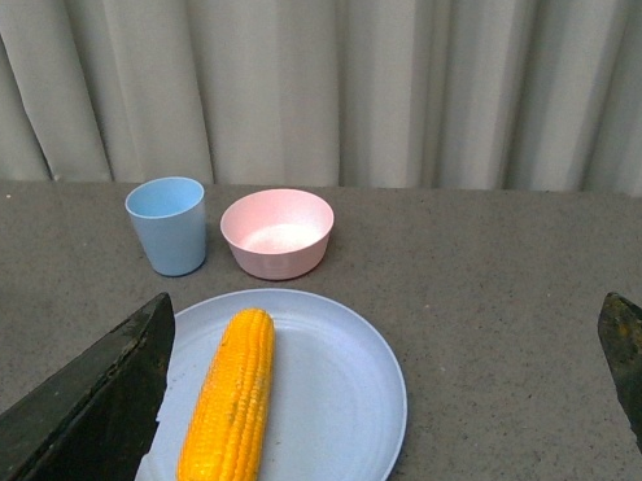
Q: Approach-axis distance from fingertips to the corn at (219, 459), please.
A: 0.112 m.
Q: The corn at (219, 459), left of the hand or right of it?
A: Left.
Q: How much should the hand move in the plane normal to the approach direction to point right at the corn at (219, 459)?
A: 0.078 m to the left, 0.229 m down.
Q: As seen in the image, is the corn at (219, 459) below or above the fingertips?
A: Below.
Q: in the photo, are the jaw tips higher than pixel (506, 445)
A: Yes.
